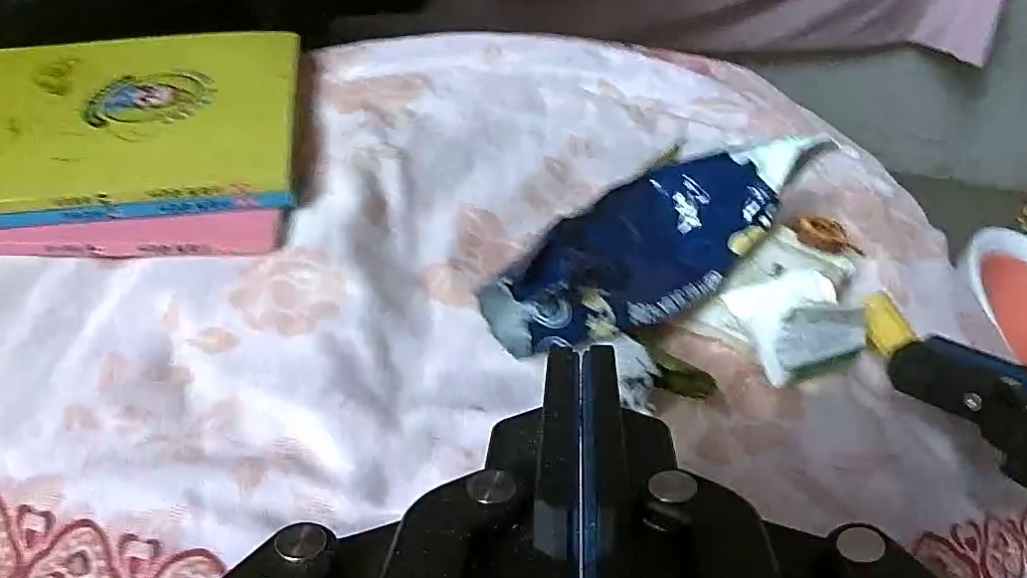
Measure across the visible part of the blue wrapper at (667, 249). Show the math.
Real size ≈ 4.5 cm
Edge pixels: (629, 181), (697, 301)
Size in the image = √((697 − 629)² + (301 − 181)²) = 138 px
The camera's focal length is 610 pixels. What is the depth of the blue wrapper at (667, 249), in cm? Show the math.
Depth = focal length × real size ÷ size in the image = 610 × 4.5 ÷ 138 = 19.9 cm
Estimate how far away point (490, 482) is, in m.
0.082
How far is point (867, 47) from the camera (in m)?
1.248
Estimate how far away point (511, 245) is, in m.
0.211
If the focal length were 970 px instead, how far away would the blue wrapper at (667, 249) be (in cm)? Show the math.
Depth = focal length × real size ÷ size in the image = 970 × 4.5 ÷ 138 = 31.6 cm
